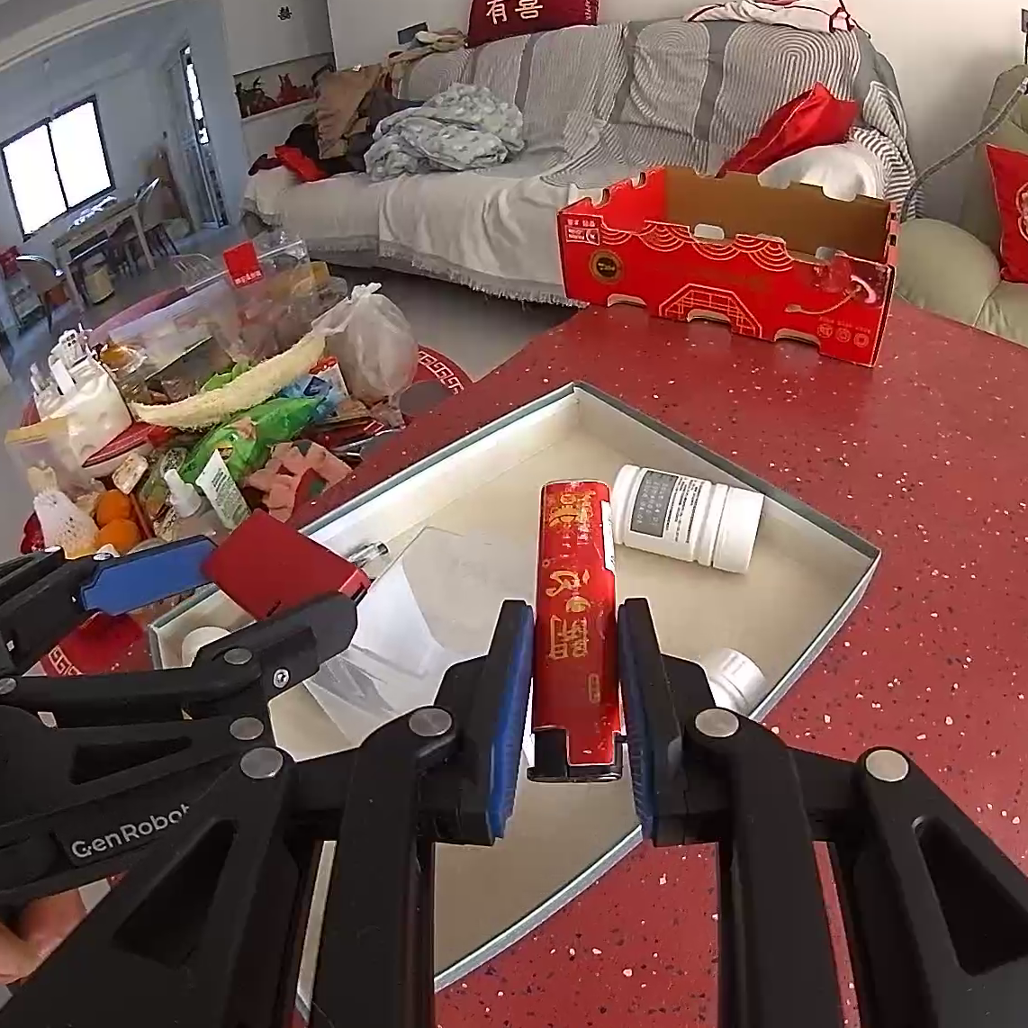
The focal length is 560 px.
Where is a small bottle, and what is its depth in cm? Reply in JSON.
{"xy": [668, 513], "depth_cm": 24.3}
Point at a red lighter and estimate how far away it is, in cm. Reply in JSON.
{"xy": [578, 676], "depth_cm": 11.1}
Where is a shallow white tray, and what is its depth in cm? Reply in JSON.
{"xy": [813, 566], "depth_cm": 24.9}
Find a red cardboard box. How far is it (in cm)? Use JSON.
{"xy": [683, 246], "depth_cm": 41.8}
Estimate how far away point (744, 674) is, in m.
0.186
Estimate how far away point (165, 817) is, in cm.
6.4
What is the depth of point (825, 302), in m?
0.386
